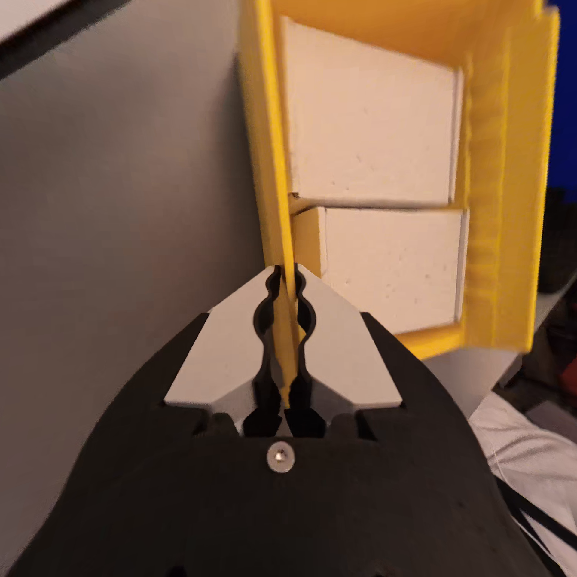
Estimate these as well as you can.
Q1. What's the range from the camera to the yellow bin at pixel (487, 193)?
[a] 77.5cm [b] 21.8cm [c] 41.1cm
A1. [b] 21.8cm

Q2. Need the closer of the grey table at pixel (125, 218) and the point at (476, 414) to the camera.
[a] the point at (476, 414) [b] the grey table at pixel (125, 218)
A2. [b] the grey table at pixel (125, 218)

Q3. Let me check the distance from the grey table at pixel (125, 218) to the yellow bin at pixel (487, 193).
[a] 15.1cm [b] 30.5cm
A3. [b] 30.5cm

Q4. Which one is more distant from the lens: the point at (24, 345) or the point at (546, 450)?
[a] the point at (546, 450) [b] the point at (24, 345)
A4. [a] the point at (546, 450)

